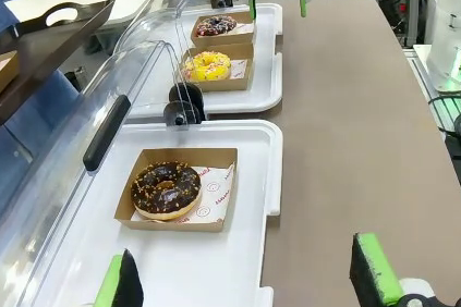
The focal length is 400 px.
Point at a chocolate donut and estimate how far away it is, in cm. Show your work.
Position in the image: (167, 191)
Opposite edges: (132, 197), (200, 184)
Span in pixels = √((200 − 132)² + (197 − 184)²) = 69 px
Physical span ≈ 8.9 cm
Depth = focal length × physical span / span in pixels = 400 × 8.9 / 69 = 51.6 cm
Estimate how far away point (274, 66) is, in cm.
70.8
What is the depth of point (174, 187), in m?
0.51
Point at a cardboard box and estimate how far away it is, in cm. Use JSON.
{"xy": [215, 158], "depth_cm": 55.3}
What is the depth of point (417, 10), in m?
2.16
